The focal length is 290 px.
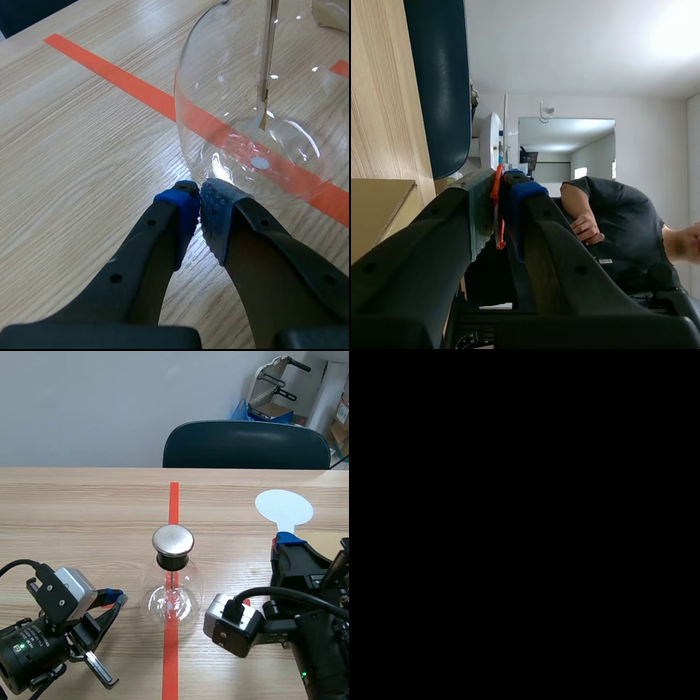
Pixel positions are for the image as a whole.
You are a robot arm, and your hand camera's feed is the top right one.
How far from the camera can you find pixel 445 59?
0.538 metres

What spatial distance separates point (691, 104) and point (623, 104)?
672 mm

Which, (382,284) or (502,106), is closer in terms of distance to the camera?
(382,284)

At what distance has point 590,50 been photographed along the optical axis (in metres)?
2.017

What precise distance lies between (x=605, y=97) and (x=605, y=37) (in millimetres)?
1101

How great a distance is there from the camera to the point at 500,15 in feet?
5.436

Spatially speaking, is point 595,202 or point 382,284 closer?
point 382,284

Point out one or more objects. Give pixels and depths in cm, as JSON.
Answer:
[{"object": "person", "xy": [617, 225], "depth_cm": 107.0}, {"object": "paddle", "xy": [498, 211], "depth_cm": 12.4}]

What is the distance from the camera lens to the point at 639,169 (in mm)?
2888

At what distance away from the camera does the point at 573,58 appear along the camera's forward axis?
214.5 centimetres

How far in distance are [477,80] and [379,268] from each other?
8.843 ft

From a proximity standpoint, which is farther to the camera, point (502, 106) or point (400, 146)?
point (502, 106)

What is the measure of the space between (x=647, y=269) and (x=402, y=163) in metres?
0.955

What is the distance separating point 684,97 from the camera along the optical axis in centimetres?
286.1

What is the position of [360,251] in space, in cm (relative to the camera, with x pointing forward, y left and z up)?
(14.8, 8.6, -4.0)

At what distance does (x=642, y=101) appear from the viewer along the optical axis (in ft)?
9.505

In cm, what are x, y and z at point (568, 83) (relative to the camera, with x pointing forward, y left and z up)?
(259.5, -39.7, 83.6)

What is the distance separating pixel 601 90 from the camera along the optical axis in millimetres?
2735
